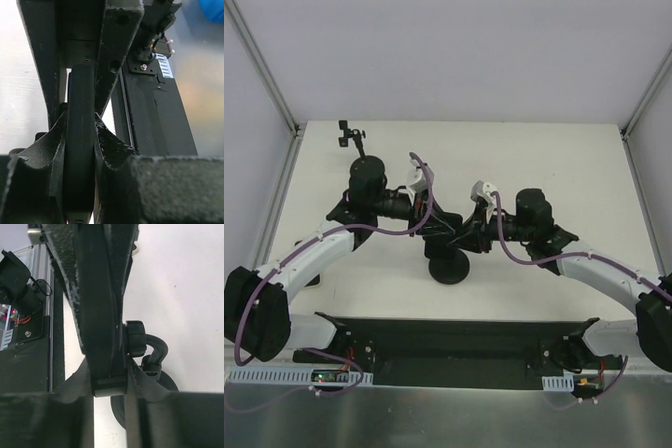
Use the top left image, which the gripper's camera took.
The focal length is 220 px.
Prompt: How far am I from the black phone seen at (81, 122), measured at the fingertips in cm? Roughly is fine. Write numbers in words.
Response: five centimetres

